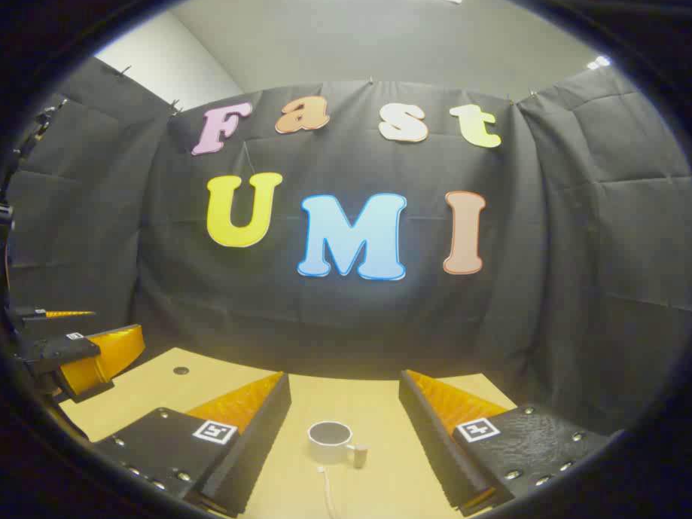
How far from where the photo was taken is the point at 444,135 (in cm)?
73.5

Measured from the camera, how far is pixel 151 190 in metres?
0.76

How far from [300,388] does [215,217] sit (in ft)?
2.31

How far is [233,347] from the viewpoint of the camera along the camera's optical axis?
78.6 cm

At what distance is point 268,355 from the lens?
77.9 cm

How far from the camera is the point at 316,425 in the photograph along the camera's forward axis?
338mm

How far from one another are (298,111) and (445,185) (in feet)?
2.10

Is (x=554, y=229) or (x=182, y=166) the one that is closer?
(x=554, y=229)

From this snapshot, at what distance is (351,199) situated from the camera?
2.469ft

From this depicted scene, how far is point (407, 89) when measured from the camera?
74.3 cm

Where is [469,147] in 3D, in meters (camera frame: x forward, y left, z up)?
(0.731, -0.461, 0.480)

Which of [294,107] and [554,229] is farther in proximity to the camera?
[294,107]

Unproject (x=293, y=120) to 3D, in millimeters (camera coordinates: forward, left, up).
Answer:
(766, 202, 600)

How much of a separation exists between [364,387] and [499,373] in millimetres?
571

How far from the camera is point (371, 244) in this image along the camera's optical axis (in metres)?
0.75

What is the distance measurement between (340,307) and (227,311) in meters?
0.41

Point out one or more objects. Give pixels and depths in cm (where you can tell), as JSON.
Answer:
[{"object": "toothbrush", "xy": [328, 497]}, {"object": "cup", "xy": [330, 441], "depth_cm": 32.5}]
